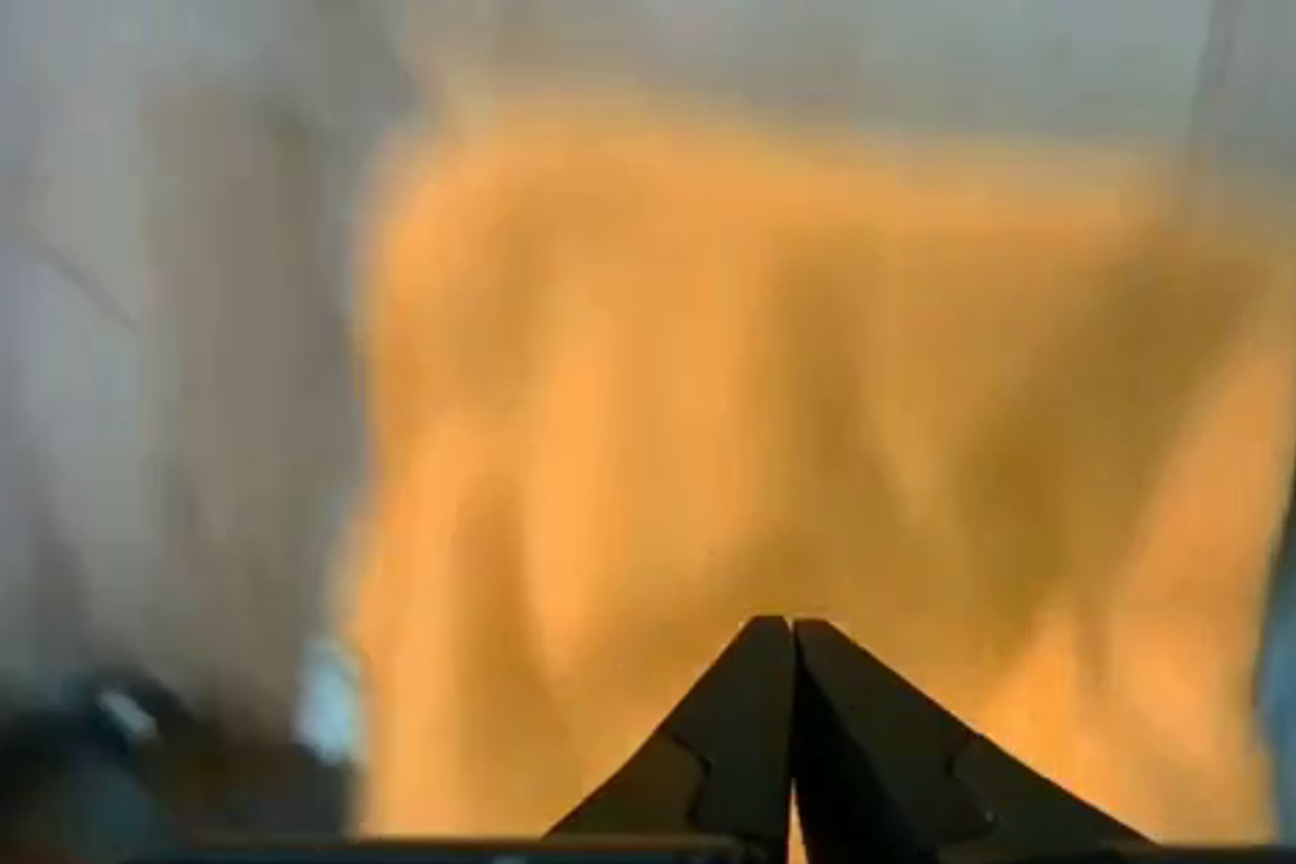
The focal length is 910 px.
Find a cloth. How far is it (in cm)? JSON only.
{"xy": [812, 374], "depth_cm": 22.6}
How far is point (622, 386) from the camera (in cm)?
22.8
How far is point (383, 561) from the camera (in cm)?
23.7
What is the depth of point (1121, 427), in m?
0.226
